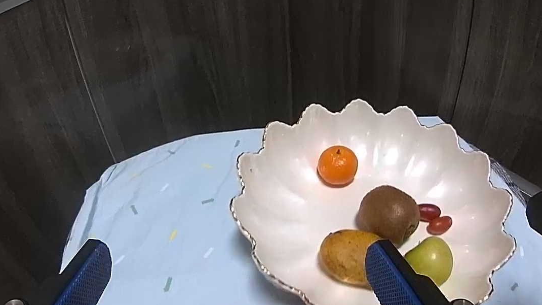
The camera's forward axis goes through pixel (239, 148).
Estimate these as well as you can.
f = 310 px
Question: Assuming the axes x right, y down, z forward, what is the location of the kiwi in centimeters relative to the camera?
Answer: (13.6, 5.5, 25.2)

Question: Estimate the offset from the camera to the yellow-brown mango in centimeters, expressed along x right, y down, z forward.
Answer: (9.0, 8.7, 23.7)

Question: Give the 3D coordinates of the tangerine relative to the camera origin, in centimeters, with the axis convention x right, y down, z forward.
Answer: (11.0, 1.3, 33.2)

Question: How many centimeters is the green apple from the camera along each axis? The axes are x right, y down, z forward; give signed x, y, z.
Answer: (16.0, 8.8, 20.9)

